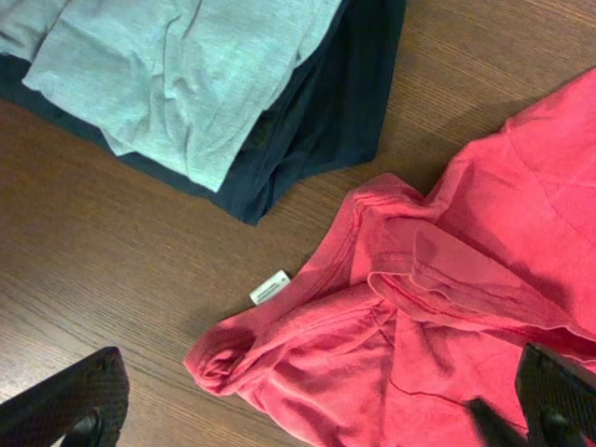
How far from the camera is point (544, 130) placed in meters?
0.284

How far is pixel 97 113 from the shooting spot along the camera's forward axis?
0.255 metres

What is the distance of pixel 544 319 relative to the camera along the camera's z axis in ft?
0.850

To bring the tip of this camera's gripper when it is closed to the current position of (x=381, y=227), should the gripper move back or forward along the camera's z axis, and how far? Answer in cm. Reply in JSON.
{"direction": "forward", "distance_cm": 17.5}

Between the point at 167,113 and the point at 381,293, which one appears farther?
the point at 381,293

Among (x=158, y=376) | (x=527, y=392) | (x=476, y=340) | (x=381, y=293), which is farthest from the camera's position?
(x=158, y=376)

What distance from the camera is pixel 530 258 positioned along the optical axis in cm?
28.9

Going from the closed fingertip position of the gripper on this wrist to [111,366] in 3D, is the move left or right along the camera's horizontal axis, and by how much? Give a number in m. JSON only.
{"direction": "left", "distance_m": 0.047}

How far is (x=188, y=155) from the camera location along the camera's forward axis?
0.247 metres

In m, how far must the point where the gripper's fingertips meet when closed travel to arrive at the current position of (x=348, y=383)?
0.225

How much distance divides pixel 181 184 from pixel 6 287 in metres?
0.185

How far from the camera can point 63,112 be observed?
0.294 metres

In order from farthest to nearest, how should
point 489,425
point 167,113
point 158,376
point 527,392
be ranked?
point 158,376 → point 167,113 → point 489,425 → point 527,392

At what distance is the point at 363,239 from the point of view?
0.287 meters

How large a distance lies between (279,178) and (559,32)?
0.772 ft

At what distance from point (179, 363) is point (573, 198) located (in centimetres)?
33.0

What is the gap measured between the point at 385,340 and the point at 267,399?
0.100 metres

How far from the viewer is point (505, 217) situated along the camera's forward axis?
0.288 m

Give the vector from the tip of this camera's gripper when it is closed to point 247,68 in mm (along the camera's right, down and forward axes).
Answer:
(-35, -125, 146)

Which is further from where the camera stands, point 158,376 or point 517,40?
point 158,376

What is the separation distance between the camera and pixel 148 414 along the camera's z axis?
334 mm

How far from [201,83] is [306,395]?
8.97 inches

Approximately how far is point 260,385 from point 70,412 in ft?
0.811

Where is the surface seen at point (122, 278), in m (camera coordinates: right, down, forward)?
(-0.139, 0.044, 0.330)

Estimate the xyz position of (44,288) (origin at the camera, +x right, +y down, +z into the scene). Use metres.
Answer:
(-0.204, 0.053, 0.337)

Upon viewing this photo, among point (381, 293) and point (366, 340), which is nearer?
point (381, 293)

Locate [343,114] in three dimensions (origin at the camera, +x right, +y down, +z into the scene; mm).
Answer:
(33, -77, 285)
